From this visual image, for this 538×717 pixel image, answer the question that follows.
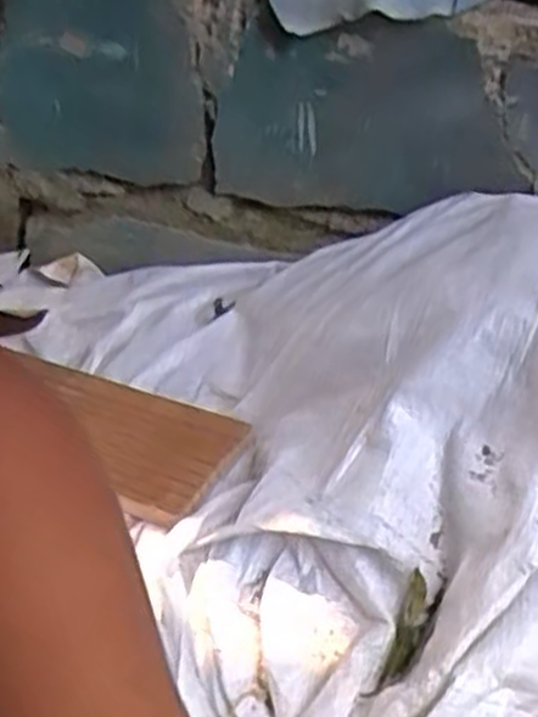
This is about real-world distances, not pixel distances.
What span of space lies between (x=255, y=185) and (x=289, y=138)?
0.214ft

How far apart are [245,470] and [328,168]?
29.7 centimetres

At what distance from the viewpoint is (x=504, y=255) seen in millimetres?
678

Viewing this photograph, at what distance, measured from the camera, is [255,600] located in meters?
0.667

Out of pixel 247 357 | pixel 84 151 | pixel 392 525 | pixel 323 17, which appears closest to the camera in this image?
pixel 392 525

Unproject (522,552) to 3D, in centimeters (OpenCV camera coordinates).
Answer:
(16.4, 12.5, 57.5)

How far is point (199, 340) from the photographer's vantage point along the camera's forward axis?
87.0 cm

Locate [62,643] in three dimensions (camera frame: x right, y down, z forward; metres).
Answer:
(-0.058, 0.081, 0.264)

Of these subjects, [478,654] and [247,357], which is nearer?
[478,654]

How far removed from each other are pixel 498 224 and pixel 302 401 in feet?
0.705

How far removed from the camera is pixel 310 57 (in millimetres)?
784

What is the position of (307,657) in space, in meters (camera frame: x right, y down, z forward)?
(0.026, 0.203, 0.616)

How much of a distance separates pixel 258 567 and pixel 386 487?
11.5 cm

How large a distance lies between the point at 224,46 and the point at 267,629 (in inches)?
19.60

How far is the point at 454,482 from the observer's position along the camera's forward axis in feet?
2.145

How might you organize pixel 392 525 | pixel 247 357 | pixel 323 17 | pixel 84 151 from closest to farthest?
pixel 392 525
pixel 323 17
pixel 247 357
pixel 84 151

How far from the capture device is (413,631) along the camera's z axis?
634mm

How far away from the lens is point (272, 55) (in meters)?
0.797

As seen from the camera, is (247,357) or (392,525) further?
(247,357)

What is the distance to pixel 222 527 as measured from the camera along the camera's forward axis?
0.695m

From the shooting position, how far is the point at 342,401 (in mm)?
722

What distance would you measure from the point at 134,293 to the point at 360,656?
0.470m

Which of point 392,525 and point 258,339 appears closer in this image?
point 392,525
